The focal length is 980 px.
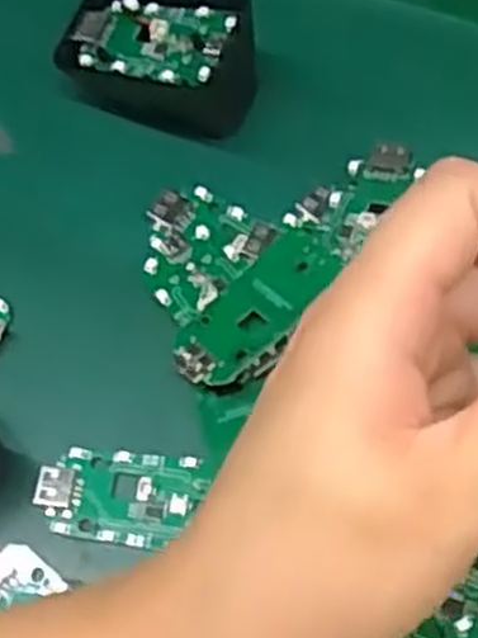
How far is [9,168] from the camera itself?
1.231ft

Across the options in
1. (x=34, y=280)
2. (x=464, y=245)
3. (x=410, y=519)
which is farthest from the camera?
(x=34, y=280)

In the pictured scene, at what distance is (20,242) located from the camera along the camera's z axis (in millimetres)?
366

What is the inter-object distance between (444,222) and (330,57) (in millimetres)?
205

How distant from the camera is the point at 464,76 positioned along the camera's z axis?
1.226 feet

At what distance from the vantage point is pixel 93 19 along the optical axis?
37.4cm

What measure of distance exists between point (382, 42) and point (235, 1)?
0.061 m

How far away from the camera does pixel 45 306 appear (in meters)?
0.357

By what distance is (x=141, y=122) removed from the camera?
37.9 cm

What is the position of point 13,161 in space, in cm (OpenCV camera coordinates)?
(-8.3, -5.8, 37.7)

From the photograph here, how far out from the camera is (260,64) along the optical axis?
377 mm

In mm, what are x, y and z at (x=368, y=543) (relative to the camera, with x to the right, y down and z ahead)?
(22, 39, 165)

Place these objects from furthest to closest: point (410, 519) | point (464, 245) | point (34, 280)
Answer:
point (34, 280)
point (464, 245)
point (410, 519)

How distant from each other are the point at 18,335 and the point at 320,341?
0.631ft

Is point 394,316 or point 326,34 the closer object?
point 394,316

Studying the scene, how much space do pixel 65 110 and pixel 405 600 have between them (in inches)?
10.49

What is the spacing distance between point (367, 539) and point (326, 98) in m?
0.247

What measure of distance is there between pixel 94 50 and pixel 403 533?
0.831ft

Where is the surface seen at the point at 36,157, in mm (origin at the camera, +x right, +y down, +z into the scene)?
(-75, -59, 377)

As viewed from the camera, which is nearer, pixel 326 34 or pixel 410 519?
pixel 410 519

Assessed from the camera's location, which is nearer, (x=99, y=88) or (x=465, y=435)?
(x=465, y=435)

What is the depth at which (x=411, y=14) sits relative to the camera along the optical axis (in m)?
0.368

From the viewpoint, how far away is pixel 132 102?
1.237ft
